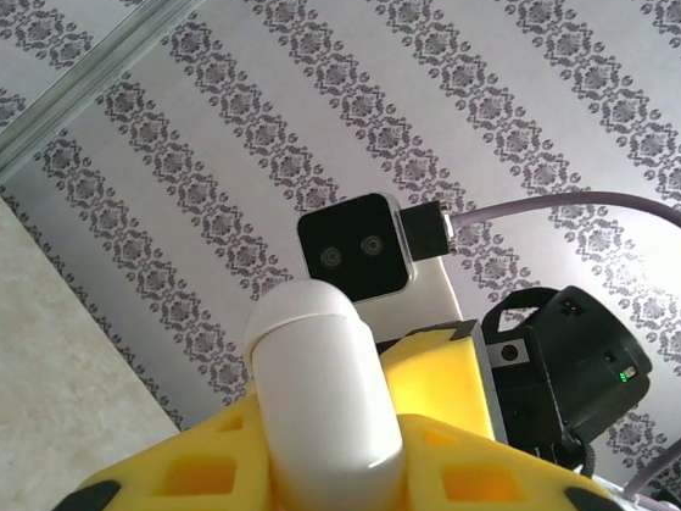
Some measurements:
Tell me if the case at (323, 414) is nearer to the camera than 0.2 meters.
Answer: Yes
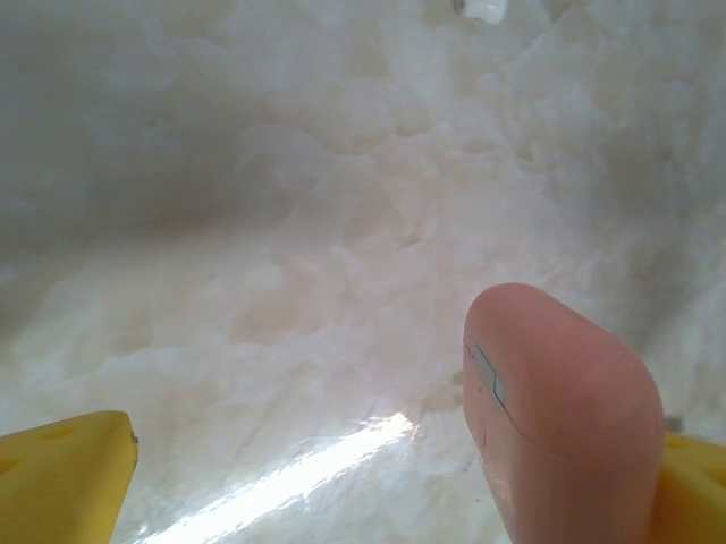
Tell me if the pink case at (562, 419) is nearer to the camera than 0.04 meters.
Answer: No
